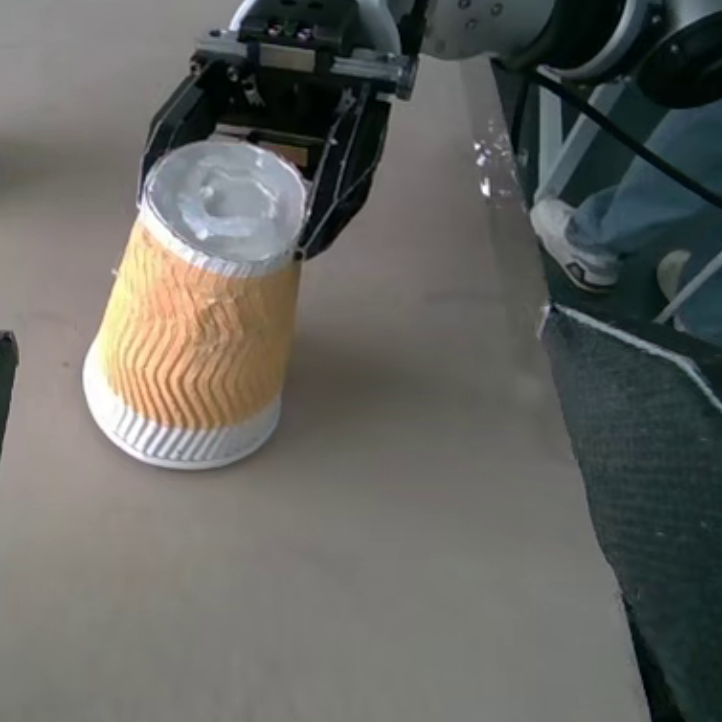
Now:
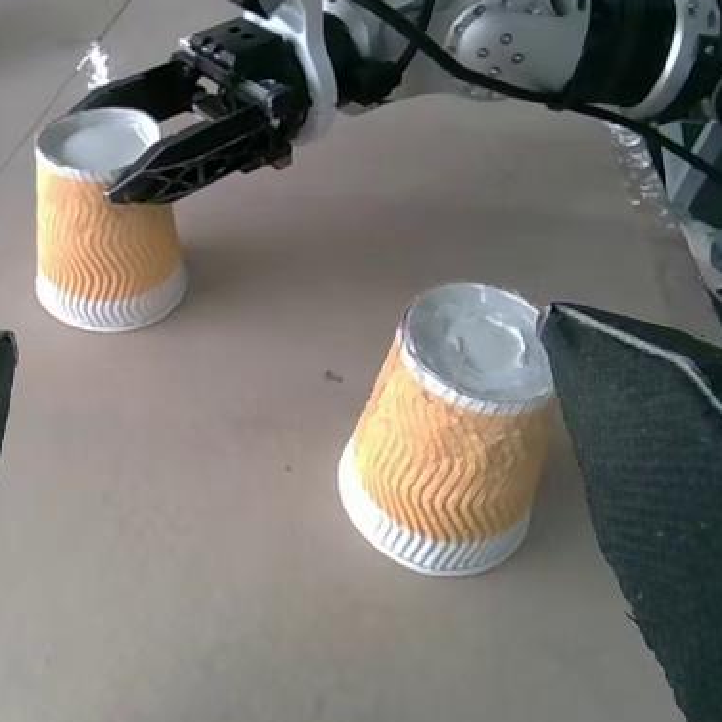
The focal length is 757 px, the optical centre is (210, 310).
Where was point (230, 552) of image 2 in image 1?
out of view
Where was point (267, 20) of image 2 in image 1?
moved
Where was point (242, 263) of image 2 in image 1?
[48, 156]
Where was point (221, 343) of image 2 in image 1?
[8, 231]
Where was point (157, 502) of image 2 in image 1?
out of view
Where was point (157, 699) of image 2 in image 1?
out of view
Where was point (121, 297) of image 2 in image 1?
out of view
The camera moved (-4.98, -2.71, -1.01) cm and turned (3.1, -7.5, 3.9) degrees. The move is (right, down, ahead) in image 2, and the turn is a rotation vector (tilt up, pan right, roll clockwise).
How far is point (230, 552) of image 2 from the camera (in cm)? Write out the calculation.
In image 1: out of view, so can't triangulate
Depth: about 26.9 cm
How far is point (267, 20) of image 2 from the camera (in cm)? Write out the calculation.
In image 1: it moved, so can't triangulate
Depth: about 32.7 cm
